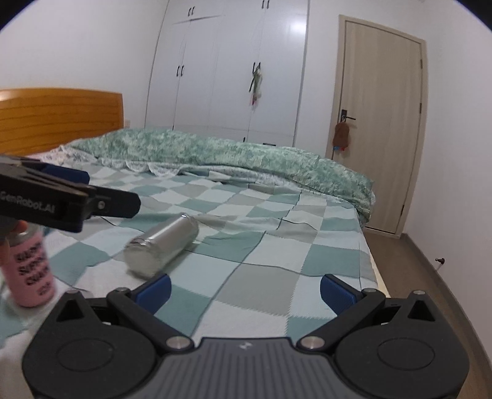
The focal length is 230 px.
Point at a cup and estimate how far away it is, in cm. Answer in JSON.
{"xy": [163, 245], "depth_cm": 31.7}
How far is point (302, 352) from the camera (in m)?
0.055
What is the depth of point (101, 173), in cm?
86.0
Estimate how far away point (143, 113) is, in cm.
223.8
